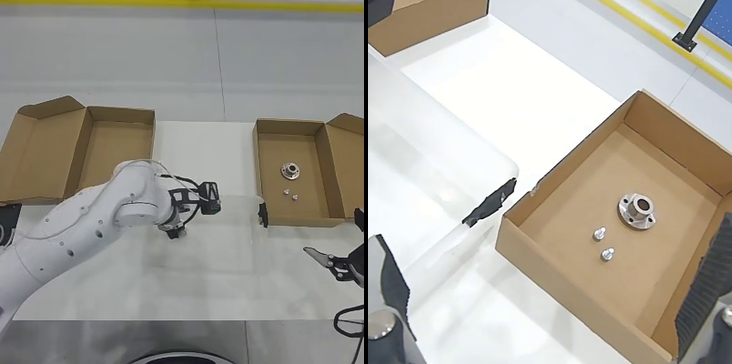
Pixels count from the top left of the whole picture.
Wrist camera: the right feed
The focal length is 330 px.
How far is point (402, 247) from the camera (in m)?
0.350
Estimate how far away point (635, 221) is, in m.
0.438
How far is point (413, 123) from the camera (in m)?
0.407
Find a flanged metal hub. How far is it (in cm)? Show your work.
Position in the image: (638, 210)
Edges: (618, 212), (654, 212)
Apparent size = 654 - 618 = 36 px
True size ~ 4.8 cm
Depth = focal length * true size / apparent size = 330 * 4.8 / 36 = 44.0 cm
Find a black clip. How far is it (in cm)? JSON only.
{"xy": [487, 201], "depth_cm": 29.5}
